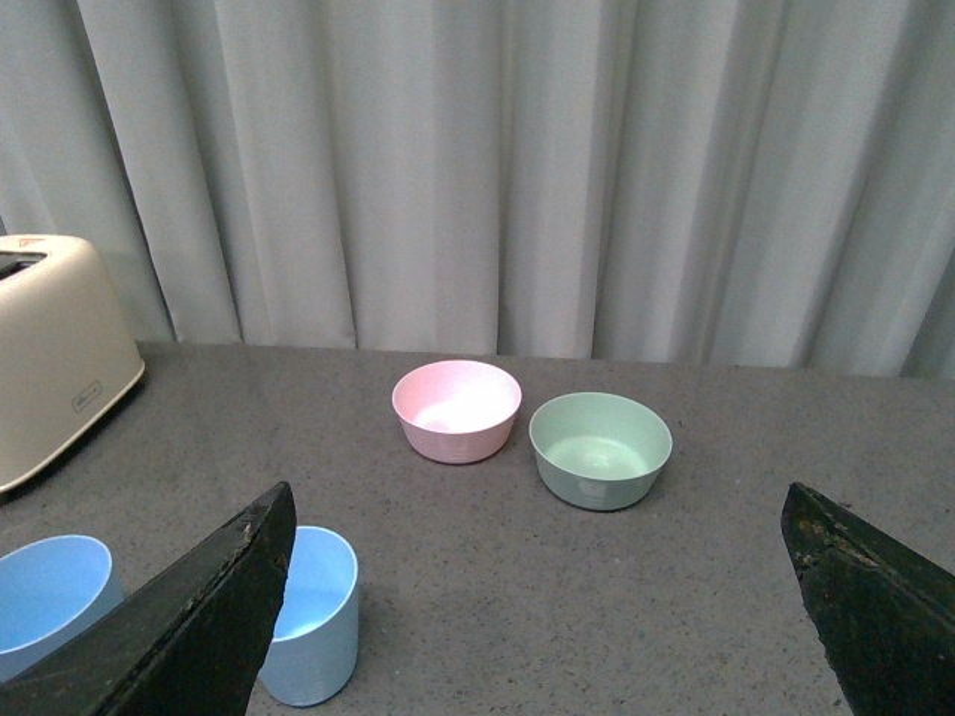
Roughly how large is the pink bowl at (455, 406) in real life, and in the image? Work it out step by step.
Real size ≈ 11.2 cm
Edge pixels: (396, 411), (515, 411)
Size in pixels = 515 − 396 = 119 px
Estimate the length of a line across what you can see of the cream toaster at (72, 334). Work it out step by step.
Real size ≈ 19.4 cm
Edge pixels: (72, 237), (72, 442)
Size in pixels = 442 − 237 = 205 px
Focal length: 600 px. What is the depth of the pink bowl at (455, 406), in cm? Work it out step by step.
Distance = focal length × real size ÷ size in pixels = 600 × 11.2 ÷ 119 = 56.5 cm
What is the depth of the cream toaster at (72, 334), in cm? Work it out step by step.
Distance = focal length × real size ÷ size in pixels = 600 × 19.4 ÷ 205 = 56.8 cm
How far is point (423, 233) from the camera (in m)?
0.635
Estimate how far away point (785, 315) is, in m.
0.676
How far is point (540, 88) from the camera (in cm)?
57.3
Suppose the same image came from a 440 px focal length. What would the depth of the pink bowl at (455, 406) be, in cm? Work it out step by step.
Distance = focal length × real size ÷ size in pixels = 440 × 11.2 ÷ 119 = 41.4 cm
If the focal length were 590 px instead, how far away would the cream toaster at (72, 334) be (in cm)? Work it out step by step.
Distance = focal length × real size ÷ size in pixels = 590 × 19.4 ÷ 205 = 55.8 cm
